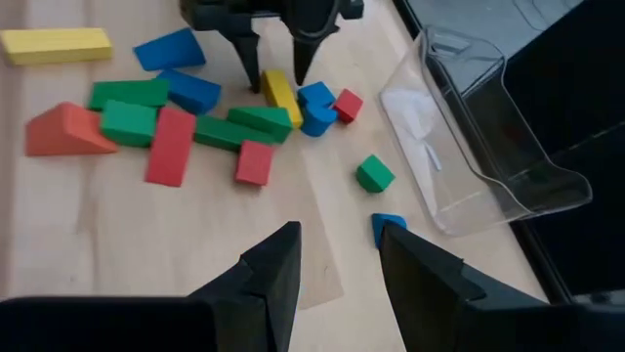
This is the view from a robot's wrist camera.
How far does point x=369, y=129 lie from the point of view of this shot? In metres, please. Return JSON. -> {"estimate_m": 0.416}
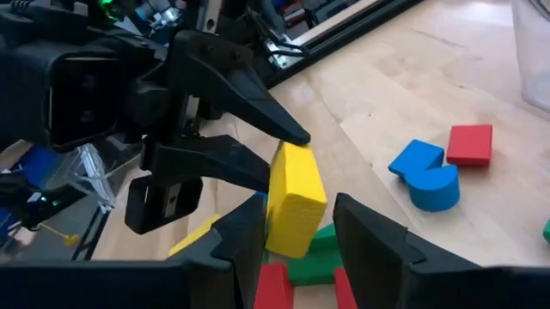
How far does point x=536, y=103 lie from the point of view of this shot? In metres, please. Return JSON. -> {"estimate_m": 0.248}
